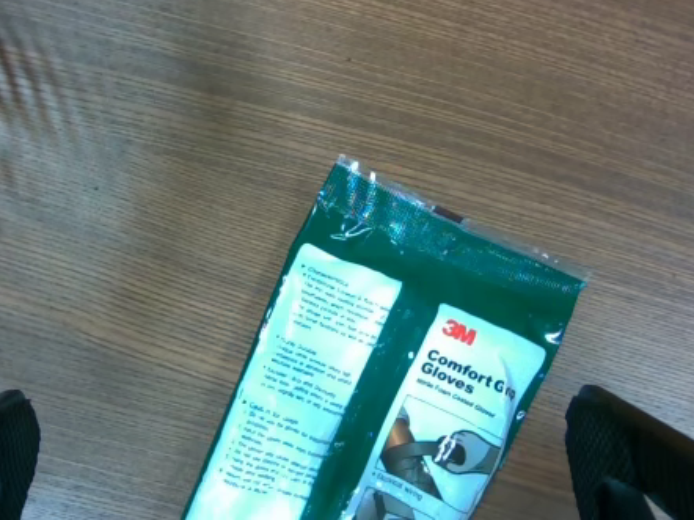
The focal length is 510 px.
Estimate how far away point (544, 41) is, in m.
0.266
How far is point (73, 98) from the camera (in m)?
0.253
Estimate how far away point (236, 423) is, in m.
0.234
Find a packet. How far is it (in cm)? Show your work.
Position in the image: (418, 316)
Opposite edges: (258, 334), (505, 454)
Size in pixels = √((505 − 258)² + (454 − 334)²) = 275 px
Physical size ≈ 13.1 cm
Depth = focal length × physical size ÷ size in pixels = 510 × 13.1 ÷ 275 = 24.3 cm
